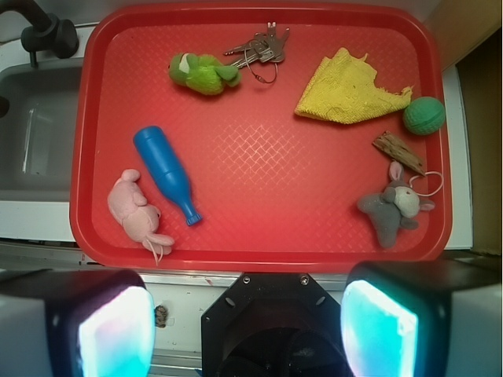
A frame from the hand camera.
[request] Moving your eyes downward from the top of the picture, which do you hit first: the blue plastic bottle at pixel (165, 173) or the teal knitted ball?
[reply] The teal knitted ball
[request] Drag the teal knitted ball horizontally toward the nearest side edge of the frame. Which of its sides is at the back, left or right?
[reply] Left
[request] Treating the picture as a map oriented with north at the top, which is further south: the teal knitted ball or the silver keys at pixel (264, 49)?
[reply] The teal knitted ball
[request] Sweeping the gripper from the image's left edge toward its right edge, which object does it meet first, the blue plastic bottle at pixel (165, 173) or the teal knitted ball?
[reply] The blue plastic bottle
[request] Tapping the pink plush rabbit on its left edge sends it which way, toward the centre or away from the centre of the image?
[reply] Toward the centre
